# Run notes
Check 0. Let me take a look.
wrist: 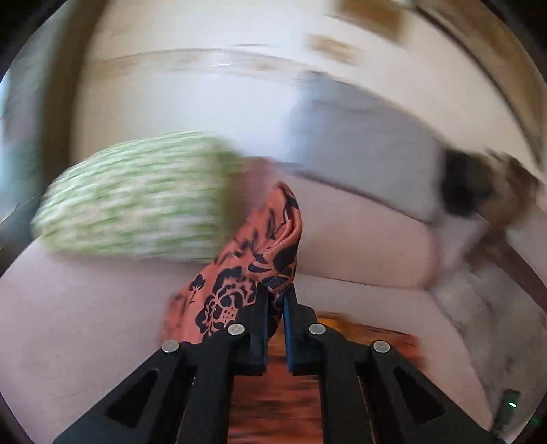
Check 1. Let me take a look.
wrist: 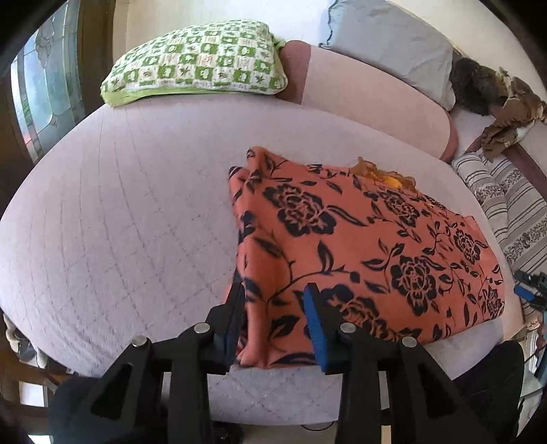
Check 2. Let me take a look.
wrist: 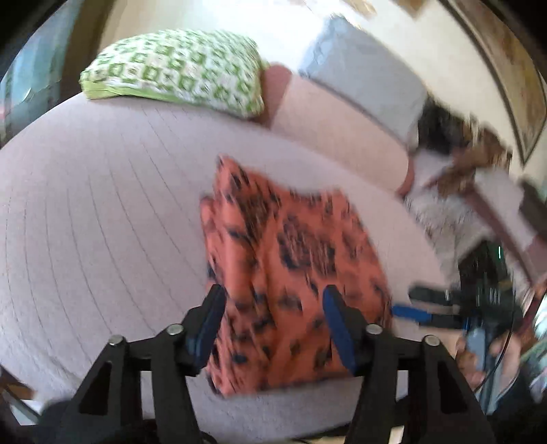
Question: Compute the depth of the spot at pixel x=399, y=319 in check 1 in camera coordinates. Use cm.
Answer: 16.1

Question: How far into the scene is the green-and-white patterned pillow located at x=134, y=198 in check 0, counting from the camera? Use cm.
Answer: 32.3

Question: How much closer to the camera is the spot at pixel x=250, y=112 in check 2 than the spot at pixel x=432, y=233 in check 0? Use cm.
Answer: 12.7

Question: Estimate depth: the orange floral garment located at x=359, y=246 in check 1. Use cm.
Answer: 20.3

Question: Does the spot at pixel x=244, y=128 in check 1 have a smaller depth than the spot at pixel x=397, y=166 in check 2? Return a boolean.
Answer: True

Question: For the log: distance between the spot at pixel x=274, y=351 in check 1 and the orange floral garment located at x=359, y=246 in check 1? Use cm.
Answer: 13.3

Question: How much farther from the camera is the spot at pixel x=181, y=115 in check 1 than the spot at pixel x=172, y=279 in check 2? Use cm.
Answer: 19.9

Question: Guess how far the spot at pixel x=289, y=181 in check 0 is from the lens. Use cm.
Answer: 54.5

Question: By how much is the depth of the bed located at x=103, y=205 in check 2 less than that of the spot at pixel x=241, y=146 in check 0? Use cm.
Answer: 50.4

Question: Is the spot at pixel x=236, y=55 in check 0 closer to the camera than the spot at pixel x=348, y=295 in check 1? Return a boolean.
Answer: False

